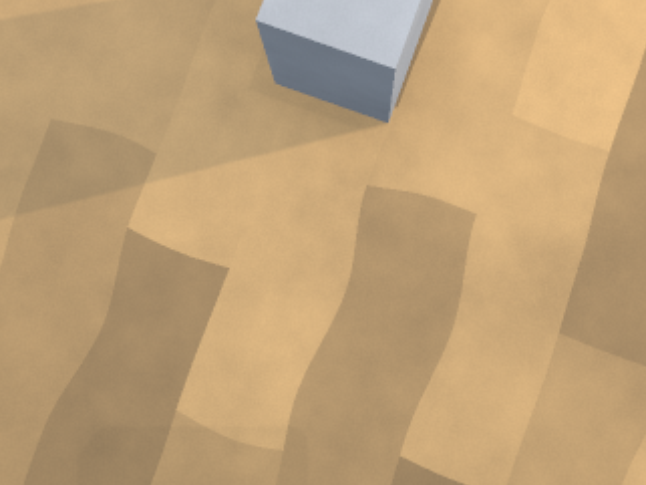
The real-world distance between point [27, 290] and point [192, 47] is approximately 12.2 cm.
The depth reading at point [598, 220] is 39.9 cm.
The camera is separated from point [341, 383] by 39.5 cm.
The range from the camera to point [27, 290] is 40.4 cm.
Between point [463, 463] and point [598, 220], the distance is 11.6 cm.
